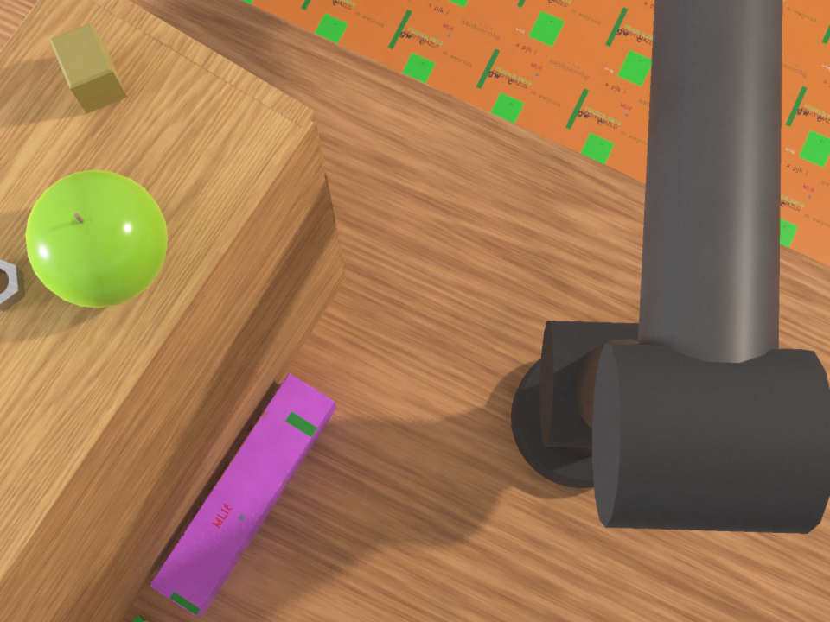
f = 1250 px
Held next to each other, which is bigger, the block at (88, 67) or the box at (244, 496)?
the box

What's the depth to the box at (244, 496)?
approx. 102.8 cm

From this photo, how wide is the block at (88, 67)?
approx. 2.6 cm

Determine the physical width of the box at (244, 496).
approx. 4.9 cm

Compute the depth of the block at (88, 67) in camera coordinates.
approx. 69.5 cm

